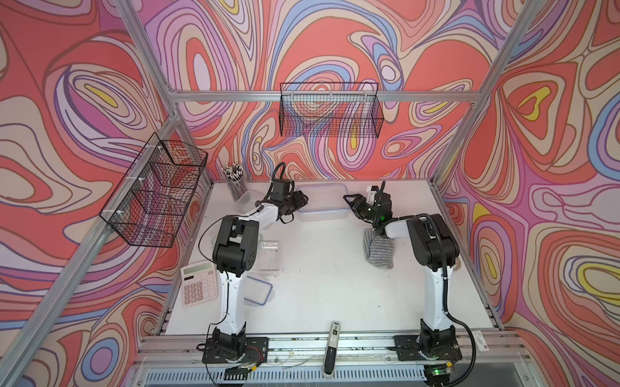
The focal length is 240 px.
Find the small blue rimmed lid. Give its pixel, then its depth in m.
(255, 291), 0.872 m
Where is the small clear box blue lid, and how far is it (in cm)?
(268, 261), 94.9 cm
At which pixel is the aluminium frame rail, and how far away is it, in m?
(175, 95), 0.894 m
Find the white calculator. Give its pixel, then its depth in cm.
(198, 282), 86.3 cm
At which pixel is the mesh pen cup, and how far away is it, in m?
(234, 173), 1.007 m
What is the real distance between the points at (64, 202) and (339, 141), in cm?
92.9
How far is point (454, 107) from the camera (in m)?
0.970
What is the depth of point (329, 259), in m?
0.941
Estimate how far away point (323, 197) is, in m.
1.033
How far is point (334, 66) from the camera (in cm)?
85.8
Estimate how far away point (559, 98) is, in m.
0.633
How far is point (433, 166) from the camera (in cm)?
121.1
